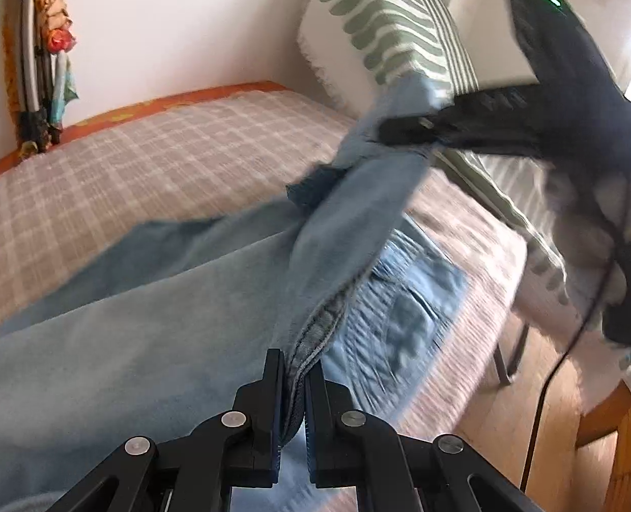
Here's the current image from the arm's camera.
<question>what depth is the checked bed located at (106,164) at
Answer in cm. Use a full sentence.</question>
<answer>The scene depth at the checked bed located at (106,164) is 32 centimetres.</answer>
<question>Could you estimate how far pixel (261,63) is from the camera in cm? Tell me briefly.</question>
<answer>By my estimate, pixel (261,63) is 62 centimetres from the camera.</answer>
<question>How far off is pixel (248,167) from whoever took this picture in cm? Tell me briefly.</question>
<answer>The depth of pixel (248,167) is 38 centimetres.</answer>
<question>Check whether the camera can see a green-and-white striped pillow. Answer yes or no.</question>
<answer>yes</answer>
